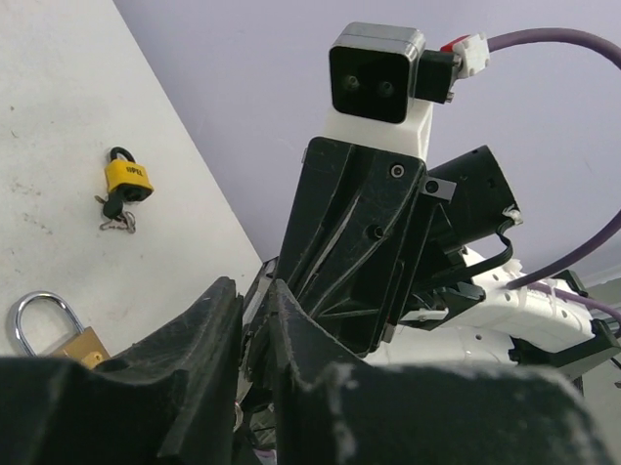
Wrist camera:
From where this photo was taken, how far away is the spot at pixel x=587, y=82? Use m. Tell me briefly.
0.672 m.
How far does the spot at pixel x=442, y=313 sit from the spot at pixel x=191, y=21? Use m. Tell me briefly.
0.597 m or so.
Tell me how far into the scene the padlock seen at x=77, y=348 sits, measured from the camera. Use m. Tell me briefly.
Its depth is about 0.320 m.
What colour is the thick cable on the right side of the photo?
The thick cable is purple.
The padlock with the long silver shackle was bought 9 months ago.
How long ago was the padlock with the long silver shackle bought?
9 months ago
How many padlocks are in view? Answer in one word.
Two
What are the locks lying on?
A white tabletop
